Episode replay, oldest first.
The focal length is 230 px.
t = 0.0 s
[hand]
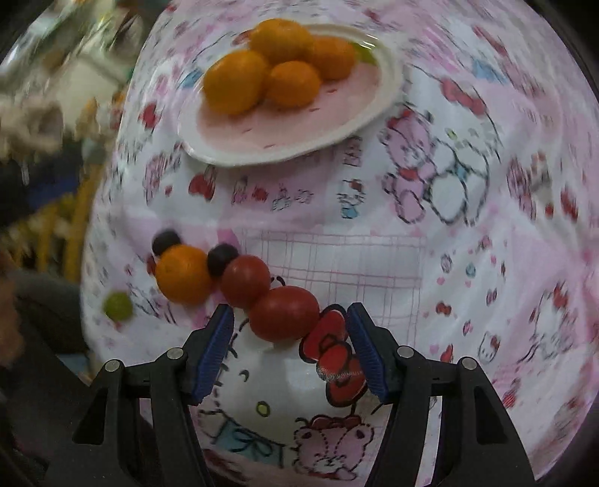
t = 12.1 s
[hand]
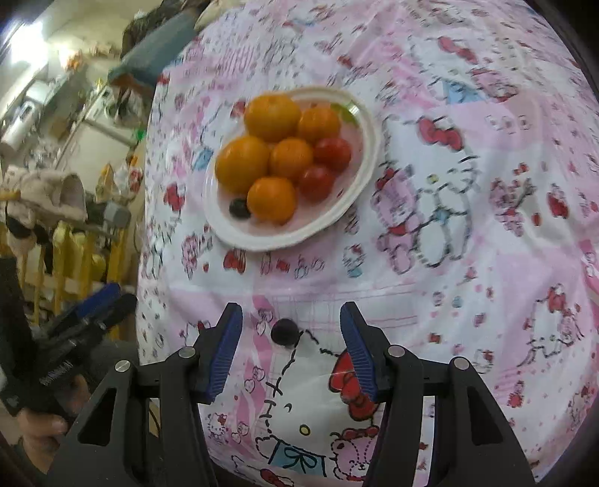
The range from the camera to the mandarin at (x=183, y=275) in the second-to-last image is 5.4 in.
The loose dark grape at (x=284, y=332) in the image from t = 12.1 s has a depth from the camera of 7.0 in.
